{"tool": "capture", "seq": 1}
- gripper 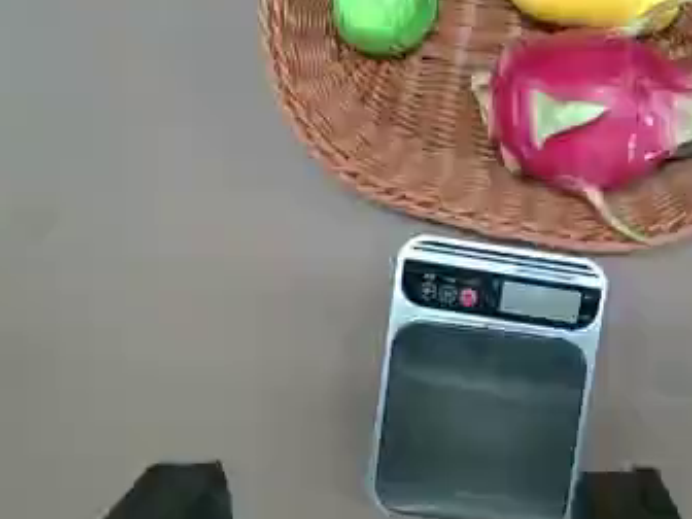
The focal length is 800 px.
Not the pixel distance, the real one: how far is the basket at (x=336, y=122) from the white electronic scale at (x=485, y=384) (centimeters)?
~20.8 cm
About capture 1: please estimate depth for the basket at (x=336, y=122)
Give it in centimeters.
~53.9 cm
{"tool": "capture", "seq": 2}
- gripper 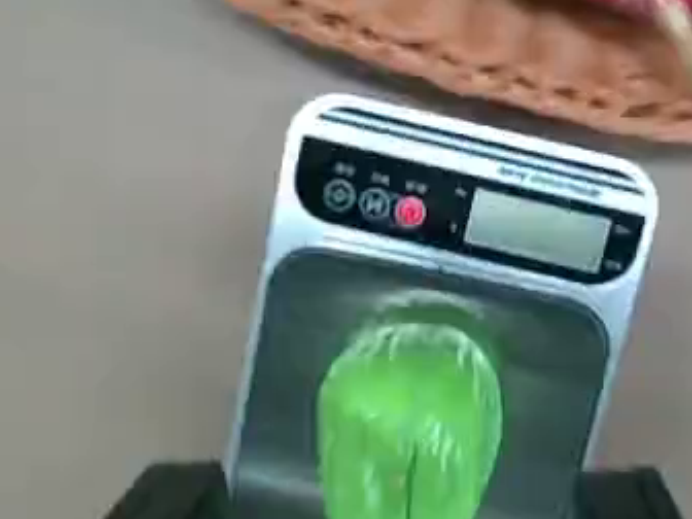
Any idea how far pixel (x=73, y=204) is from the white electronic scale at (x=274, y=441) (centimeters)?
~13.2 cm
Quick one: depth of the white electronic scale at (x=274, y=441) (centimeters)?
~33.6 cm
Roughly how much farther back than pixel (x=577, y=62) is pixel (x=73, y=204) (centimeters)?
~9.5 cm
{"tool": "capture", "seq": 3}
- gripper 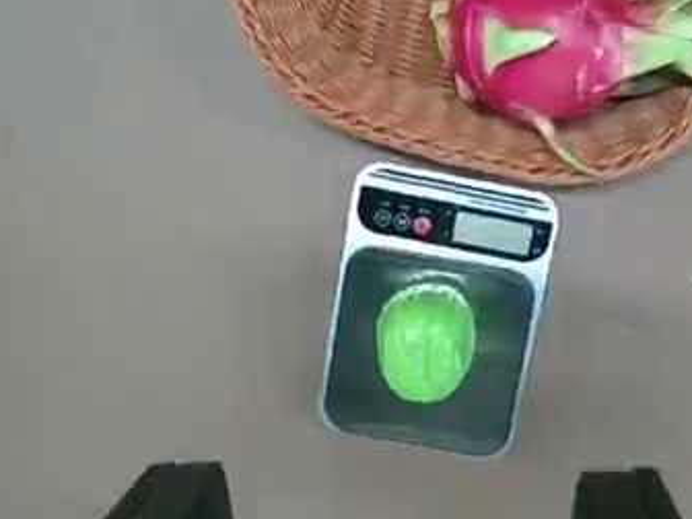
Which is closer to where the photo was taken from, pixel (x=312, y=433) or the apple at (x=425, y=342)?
The apple at (x=425, y=342)
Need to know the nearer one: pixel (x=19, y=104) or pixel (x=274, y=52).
Pixel (x=274, y=52)
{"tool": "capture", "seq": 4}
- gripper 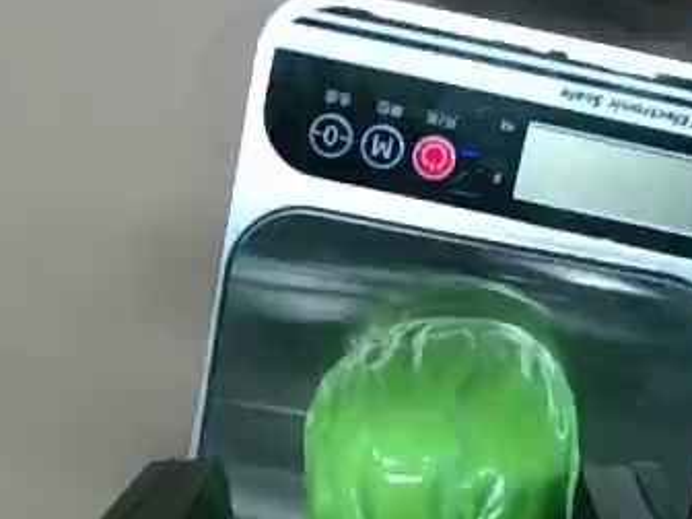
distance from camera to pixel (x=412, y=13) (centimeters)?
~21.4 cm
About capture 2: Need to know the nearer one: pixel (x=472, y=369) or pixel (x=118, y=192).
Pixel (x=472, y=369)
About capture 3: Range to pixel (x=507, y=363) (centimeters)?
~57.1 cm
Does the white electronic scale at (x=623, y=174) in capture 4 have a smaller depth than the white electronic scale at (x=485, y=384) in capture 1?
Yes
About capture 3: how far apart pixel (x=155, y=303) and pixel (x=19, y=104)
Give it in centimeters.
~17.9 cm
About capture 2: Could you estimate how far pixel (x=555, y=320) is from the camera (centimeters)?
~30.8 cm
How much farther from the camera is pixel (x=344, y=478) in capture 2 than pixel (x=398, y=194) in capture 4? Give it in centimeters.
3.9 cm
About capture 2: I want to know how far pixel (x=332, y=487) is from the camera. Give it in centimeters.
~26.2 cm
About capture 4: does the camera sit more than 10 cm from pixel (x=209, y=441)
Yes
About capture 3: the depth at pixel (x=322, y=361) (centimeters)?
~62.1 cm
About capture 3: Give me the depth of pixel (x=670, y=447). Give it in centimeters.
~58.5 cm
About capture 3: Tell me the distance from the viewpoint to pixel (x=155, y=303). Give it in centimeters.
~63.7 cm
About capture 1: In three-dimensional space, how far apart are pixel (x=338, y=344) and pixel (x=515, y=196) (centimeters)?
~17.5 cm
